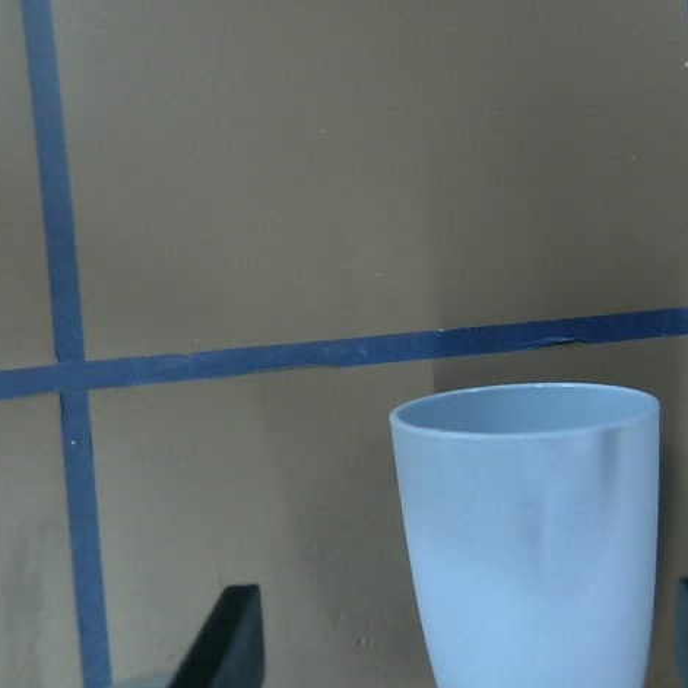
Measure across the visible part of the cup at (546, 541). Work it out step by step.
Real size ≈ 7.2 cm
Endpoints: (406, 541), (655, 541)
Size in pixels = 655 - 406 = 249 px
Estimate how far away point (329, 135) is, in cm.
23.9
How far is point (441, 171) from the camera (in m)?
0.241
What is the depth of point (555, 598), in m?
0.180
